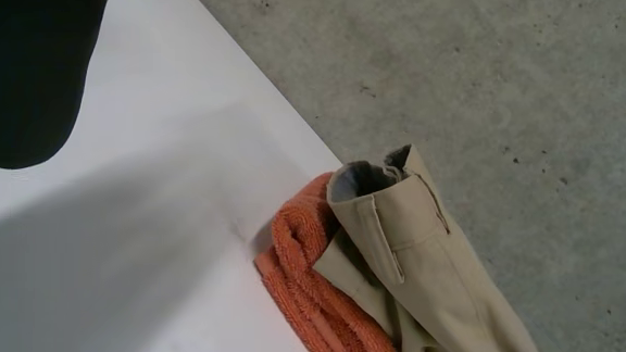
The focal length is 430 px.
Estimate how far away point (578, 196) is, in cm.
63.4
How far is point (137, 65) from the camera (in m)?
0.383
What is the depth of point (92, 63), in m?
0.330
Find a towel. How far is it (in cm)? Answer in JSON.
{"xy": [346, 341], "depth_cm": 29.5}
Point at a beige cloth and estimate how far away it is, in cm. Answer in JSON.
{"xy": [421, 279], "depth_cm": 25.5}
